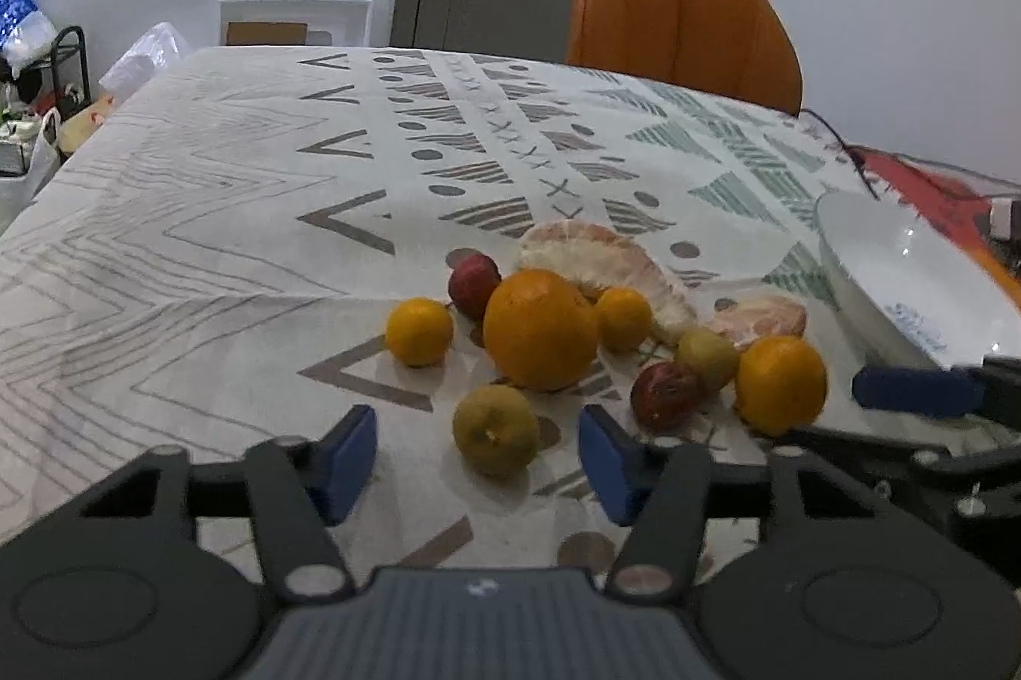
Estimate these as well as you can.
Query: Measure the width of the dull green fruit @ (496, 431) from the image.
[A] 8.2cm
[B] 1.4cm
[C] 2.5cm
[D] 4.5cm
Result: C
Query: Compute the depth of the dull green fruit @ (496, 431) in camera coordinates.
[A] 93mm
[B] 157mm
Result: B
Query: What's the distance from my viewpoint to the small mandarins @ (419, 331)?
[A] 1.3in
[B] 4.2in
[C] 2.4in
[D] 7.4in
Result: D
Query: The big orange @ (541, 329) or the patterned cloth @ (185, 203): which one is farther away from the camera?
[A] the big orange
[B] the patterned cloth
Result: B
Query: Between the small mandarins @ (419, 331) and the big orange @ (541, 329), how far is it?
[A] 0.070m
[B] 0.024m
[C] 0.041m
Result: C
